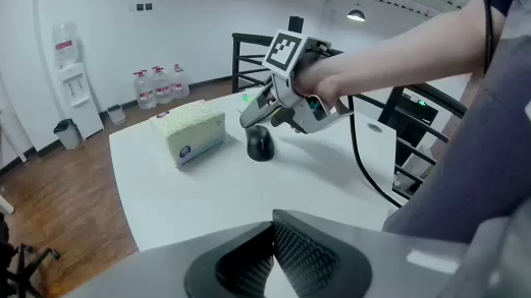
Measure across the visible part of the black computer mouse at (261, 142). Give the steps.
Real size ≈ 5.8 cm
Endpoints: (247, 144), (274, 142)
Size in the image = √((274 - 247)² + (144 - 142)²) = 27 px
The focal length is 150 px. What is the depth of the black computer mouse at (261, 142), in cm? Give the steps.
Depth = focal length × real size / size in the image = 150 × 5.8 / 27 = 32.2 cm
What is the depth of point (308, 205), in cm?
25.4
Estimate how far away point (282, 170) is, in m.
0.32
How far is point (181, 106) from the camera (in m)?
0.30
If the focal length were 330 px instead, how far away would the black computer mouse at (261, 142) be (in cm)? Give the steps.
Depth = focal length × real size / size in the image = 330 × 5.8 / 27 = 70.9 cm
